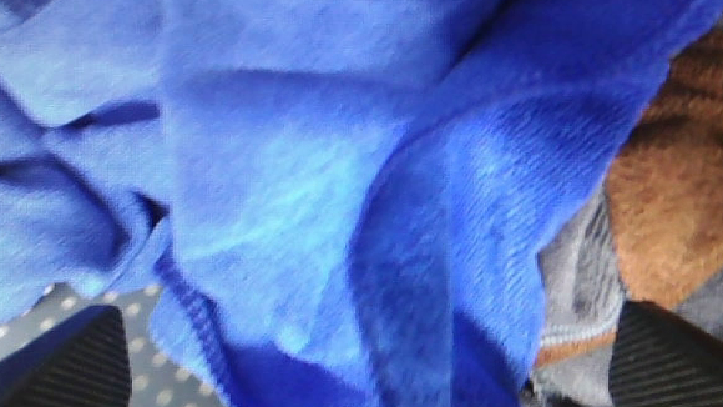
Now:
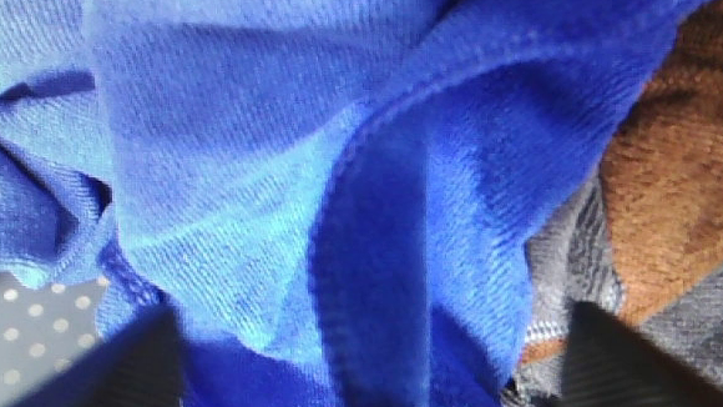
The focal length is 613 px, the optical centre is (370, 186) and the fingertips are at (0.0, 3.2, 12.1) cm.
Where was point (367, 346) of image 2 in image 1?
[398, 342]
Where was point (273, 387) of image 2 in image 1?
[307, 388]
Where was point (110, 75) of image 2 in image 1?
[177, 111]
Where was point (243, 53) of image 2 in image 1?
[289, 90]
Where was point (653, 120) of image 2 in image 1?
[651, 143]
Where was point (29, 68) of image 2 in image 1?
[101, 100]
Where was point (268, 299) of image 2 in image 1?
[304, 305]
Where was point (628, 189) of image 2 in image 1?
[630, 204]
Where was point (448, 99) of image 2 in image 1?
[466, 127]
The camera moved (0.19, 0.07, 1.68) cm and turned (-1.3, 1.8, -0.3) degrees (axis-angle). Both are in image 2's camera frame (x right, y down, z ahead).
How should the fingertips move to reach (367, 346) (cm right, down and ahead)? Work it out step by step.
Same point in image 1: (398, 342)
Lens distortion: small
Without the rotation = (398, 342) rotated by (1.3, -1.8, 0.3) degrees = (378, 327)
Parallax in y = 327 − 346 = -19 px
Pixels from centre = 327 − 186 = 141 px
Depth = (focal length × move down − pixels from centre × move ahead) / parallax = (613 × 0.07 − 141 × 1.68) / (-19) = (42.91 − 236.88) / (-19) = -193.97 / (-19) = 10.2 cm
Right of the camera = (x − centre x) × depth / focal length = (367 − 370) × 10.2 / 613 = 0.0 cm
Down from the camera = (y − centre y) × depth / focal length = (346 − 186) × 10.2 / 613 = 2.7 cm
Offset = (right, down, depth) − fingertips = (0.0, 2.7, 10.2) − (0.0, 3.2, 12.1) = (0.0, -0.5, -1.9) cm
Is that point where the fingertips would close? maybe
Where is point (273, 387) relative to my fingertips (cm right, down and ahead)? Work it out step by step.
Same point in image 1: (307, 388)
Lens distortion: small
Without the rotation = (307, 388) rotated by (1.3, -1.8, 0.3) degrees = (287, 373)
Parallax in x = 287 − 273 = 14 px
Pixels from centre = 287 − 370 = -83 px
Depth = (focal length × move right − pixels from centre × move ahead) / parallax = (613 × 0.19 − (-83) × 1.68) / 14 = (116.47 − (-139.44)) / 14 = 255.91 / 14 = 18.3 cm
Right of the camera = (x − centre x) × depth / focal length = (273 − 370) × 18.3 / 613 = -2.9 cm
Down from the camera = (y − centre y) × depth / focal length = (387 − 186) × 18.3 / 613 = 6.0 cm
Offset = (right, down, depth) − fingertips = (-2.9, 6.0, 18.3) − (0.0, 3.2, 12.1) = (-2.9, 2.8, 6.2) cm
Is that point where the fingertips would close? no
